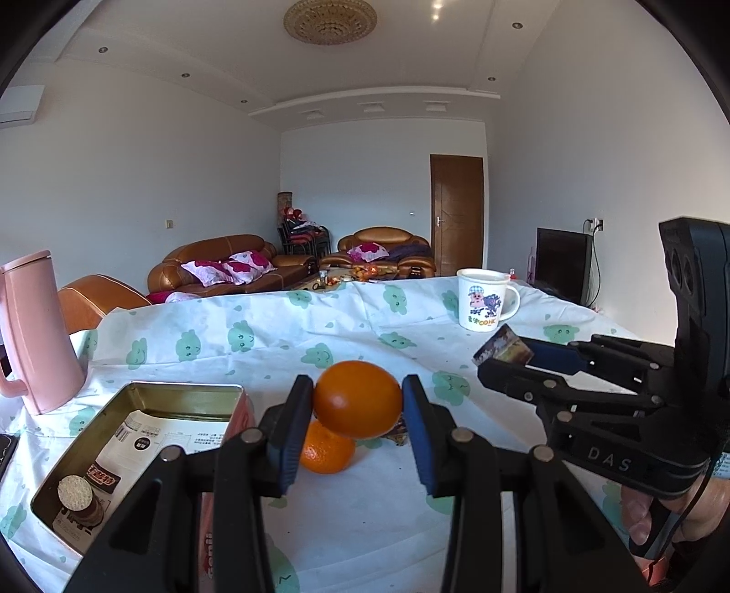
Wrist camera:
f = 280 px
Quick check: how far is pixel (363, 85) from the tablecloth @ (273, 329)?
Approx. 157.0 inches.
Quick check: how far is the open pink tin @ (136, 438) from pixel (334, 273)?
Approx. 94.5 inches.
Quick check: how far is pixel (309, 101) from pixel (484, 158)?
Approx. 113.6 inches.
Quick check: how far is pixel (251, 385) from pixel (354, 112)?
Approx. 184.3 inches.
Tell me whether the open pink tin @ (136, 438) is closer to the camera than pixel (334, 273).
Yes.
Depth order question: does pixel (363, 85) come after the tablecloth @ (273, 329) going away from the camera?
Yes.
